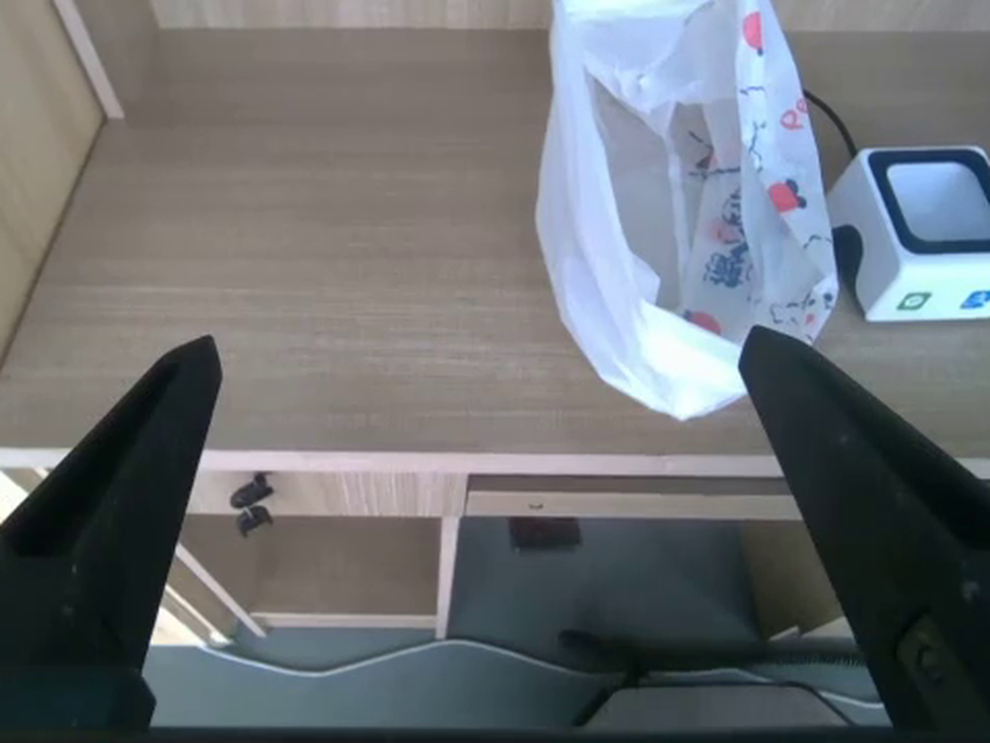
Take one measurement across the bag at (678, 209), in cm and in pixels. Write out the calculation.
Actual size ≈ 18.8 cm
Opposite edges: (537, 209), (823, 209)
Size in the image = 823 − 537 = 286 px
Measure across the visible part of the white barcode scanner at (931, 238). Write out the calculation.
Actual size ≈ 12.1 cm
Opposite edges: (929, 149), (934, 318)
Size in the image = √((934 − 929)² + (318 − 149)²) = 169 px
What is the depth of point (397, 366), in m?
0.454
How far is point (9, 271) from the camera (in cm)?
46.5
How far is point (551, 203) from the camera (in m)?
0.455
